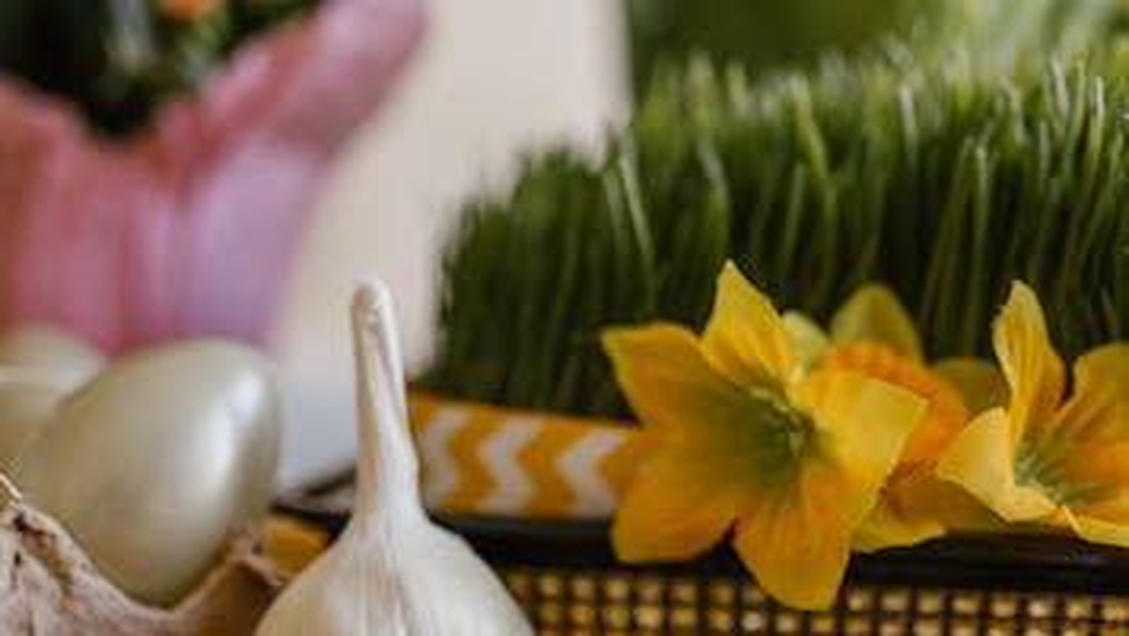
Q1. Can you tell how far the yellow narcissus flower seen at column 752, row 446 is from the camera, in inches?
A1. 20.8 in

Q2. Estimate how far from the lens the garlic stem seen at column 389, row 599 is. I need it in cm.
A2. 50.5 cm

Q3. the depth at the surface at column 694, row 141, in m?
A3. 0.578 m

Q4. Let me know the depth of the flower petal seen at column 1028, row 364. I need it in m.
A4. 0.514 m

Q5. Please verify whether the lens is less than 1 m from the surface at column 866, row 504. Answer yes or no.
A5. Yes

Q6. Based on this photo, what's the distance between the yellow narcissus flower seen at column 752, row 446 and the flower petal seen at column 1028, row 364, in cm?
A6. 5.4 cm

